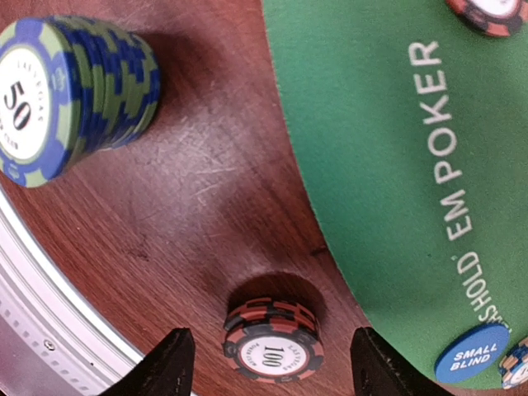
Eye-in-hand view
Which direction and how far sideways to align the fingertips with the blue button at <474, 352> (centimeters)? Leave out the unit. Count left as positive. -11.0
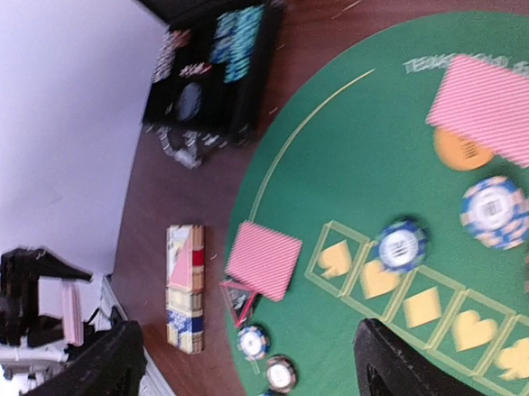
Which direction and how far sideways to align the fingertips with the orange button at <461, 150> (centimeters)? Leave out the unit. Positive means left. -15.7
